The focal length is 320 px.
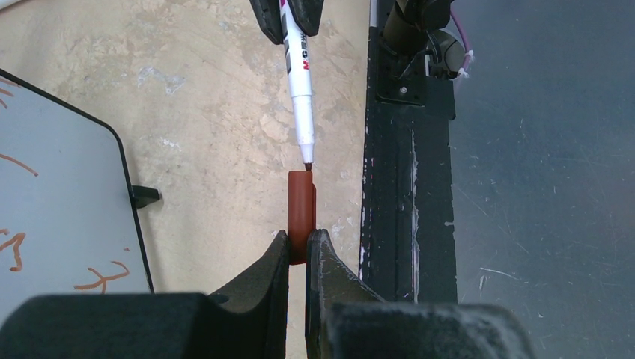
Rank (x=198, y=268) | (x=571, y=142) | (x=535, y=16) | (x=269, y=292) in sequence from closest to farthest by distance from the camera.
(x=269, y=292) < (x=198, y=268) < (x=571, y=142) < (x=535, y=16)

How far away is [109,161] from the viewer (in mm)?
315

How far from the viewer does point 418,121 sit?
1.394 feet

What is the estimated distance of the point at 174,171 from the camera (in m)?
0.361

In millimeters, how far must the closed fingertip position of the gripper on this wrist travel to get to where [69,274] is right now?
192

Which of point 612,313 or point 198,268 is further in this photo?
point 612,313

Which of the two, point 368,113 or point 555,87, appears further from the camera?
point 555,87

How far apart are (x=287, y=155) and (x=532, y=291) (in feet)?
1.071

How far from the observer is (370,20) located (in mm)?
483

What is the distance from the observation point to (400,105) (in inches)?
16.96

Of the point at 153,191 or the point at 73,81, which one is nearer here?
the point at 153,191

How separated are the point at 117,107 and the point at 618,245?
0.642 m

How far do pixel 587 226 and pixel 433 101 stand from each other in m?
0.254

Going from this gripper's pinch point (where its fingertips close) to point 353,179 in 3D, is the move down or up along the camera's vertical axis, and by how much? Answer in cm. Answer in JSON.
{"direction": "up", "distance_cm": 2.8}

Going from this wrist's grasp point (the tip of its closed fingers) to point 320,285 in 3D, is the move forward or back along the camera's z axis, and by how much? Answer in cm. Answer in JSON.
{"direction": "back", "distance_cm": 6.4}

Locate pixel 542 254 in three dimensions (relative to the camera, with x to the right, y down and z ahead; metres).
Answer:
(0.267, 0.088, 0.386)

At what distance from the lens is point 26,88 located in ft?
0.828

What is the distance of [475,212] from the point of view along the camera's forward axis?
391mm

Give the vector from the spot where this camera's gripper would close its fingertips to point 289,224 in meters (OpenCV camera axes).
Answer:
(-0.007, -0.006, -0.006)

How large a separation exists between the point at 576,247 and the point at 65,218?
21.07 inches

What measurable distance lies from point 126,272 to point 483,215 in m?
0.387

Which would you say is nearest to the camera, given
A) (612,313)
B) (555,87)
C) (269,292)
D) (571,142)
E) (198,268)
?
(269,292)

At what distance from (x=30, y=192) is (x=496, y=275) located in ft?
1.450

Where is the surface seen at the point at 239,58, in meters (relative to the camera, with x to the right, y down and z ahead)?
(-0.111, -0.164, 0.425)

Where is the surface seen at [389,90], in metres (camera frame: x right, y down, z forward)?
(0.090, -0.122, 0.428)

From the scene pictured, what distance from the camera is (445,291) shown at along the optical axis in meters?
0.352

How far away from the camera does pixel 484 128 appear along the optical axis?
17.17 inches
